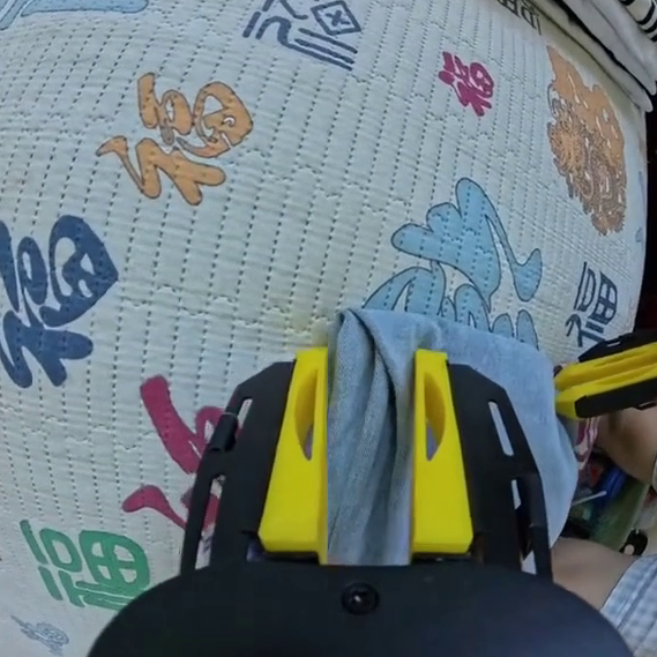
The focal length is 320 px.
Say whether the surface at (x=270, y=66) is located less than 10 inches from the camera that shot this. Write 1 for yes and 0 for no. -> 1
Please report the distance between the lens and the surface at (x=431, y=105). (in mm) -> 170 millimeters
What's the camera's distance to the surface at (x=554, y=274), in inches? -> 8.6 inches
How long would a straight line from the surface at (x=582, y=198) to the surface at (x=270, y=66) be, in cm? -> 27.5 centimeters
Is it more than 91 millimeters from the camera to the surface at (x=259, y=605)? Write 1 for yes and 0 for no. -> 0
